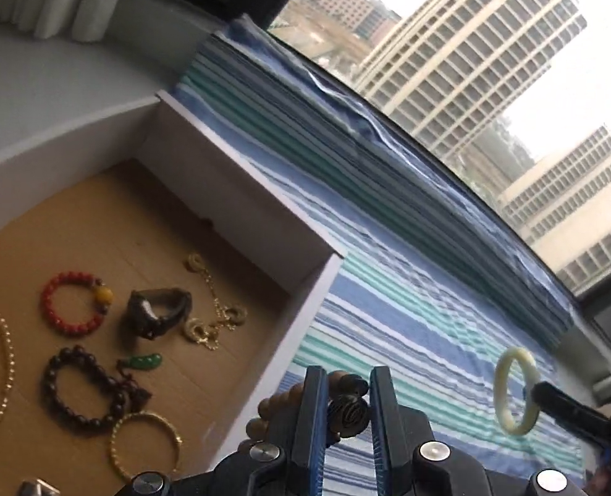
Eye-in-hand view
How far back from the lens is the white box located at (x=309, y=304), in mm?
360
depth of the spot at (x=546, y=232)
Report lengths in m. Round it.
0.95
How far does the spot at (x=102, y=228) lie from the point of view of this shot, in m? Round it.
0.38
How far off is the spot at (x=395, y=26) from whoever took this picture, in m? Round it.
0.71
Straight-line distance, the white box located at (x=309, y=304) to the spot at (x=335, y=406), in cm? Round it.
25
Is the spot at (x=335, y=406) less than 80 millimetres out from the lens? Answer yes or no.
No.
